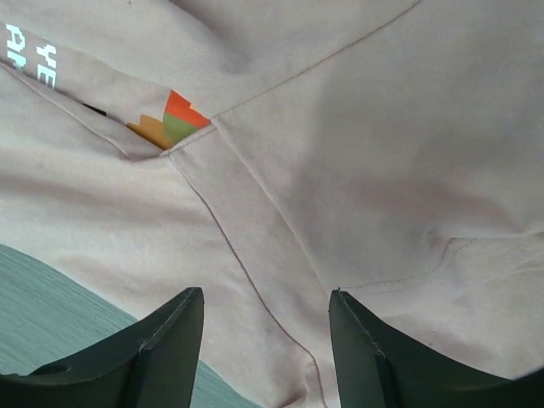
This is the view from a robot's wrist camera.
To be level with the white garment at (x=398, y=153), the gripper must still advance five centimetres.
